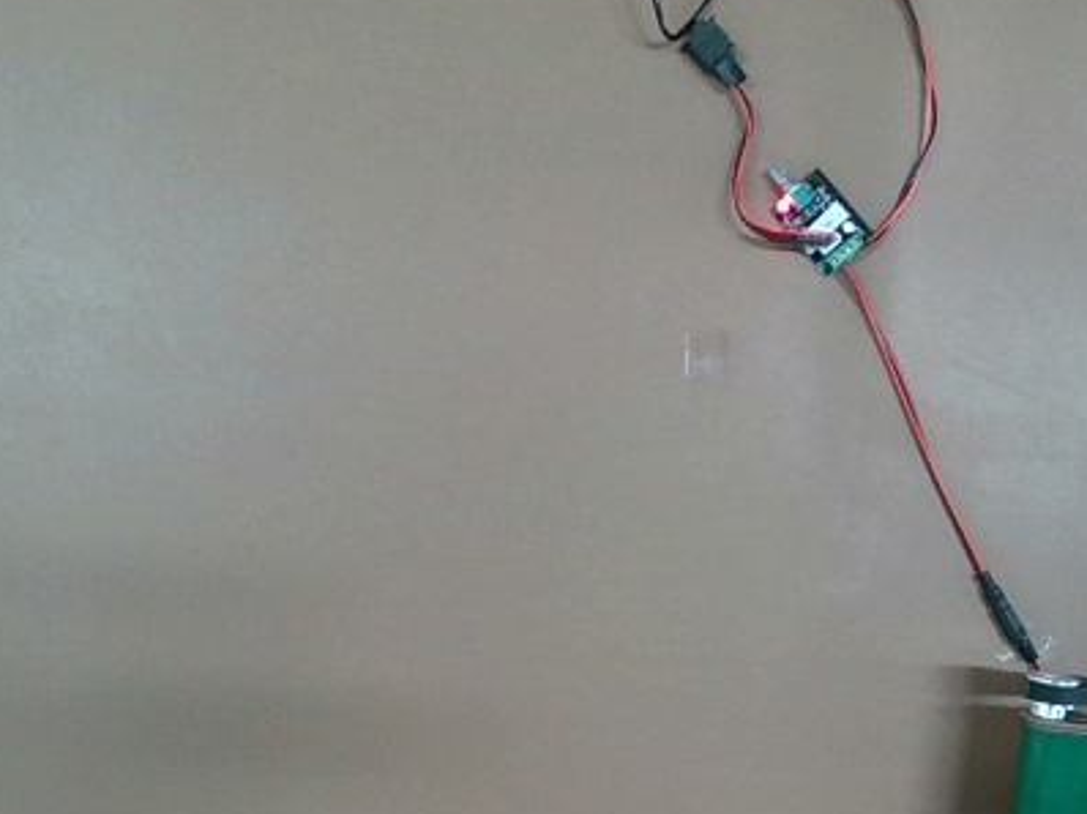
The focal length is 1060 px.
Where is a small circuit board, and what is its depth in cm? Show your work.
Location: (809, 206)
Edge pixels: (783, 176), (851, 258)
Span in the image = √((851 - 783)² + (258 - 176)²) = 107 px
Real span ≈ 5.9 cm
Distance from the camera = focal length · real span / span in the image = 1060 · 5.9 / 107 = 58.4 cm
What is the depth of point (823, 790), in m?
0.618
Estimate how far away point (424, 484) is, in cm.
59.1
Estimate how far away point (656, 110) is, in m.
0.578
